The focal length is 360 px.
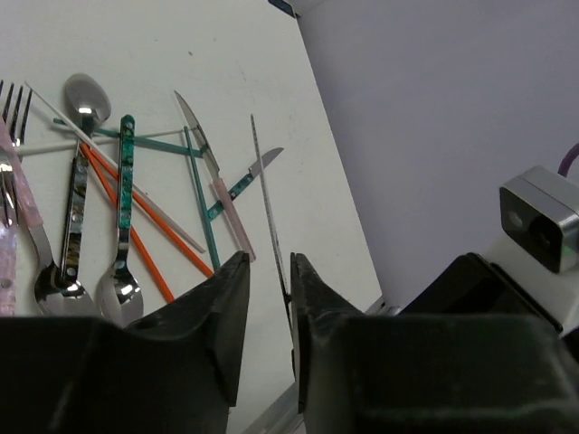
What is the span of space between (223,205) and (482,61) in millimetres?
597

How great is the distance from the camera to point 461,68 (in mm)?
709

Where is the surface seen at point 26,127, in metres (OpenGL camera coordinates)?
(-0.217, 0.079, -0.298)

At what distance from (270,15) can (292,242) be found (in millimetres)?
470

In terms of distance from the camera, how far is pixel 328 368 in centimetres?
4.8

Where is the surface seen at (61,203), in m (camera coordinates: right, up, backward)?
(-0.192, 0.014, -0.305)

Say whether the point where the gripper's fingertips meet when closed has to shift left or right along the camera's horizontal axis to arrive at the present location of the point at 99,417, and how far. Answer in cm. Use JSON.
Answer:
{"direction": "left", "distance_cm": 1.6}

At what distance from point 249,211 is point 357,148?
17.34 inches

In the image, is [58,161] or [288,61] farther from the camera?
[288,61]

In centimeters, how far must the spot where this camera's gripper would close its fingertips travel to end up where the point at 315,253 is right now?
47.6

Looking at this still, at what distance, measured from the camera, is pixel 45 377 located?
1.26 inches

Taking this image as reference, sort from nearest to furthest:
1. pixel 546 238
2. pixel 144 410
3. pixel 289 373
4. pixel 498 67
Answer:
pixel 144 410
pixel 546 238
pixel 289 373
pixel 498 67

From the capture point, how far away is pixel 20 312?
26.2 cm

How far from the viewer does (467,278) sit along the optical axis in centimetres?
20.1

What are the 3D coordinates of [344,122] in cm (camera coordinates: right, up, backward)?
(14.9, 23.7, -85.7)

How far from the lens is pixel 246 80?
58.3 centimetres

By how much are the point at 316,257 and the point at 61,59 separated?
448 millimetres

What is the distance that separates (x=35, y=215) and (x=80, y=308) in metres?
0.081

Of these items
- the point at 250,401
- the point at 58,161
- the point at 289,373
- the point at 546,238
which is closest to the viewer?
the point at 546,238

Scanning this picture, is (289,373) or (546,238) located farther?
(289,373)

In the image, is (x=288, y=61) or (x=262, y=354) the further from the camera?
(x=288, y=61)

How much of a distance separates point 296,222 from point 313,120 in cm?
26.4

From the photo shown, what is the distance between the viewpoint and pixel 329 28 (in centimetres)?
84.3

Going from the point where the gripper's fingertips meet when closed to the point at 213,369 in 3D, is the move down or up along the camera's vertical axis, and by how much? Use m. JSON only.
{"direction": "down", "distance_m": 0.019}

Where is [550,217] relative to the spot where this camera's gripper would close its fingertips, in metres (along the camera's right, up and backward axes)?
(0.131, 0.018, -0.015)

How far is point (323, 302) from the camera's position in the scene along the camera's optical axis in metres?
0.091

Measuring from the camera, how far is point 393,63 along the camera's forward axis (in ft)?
2.551
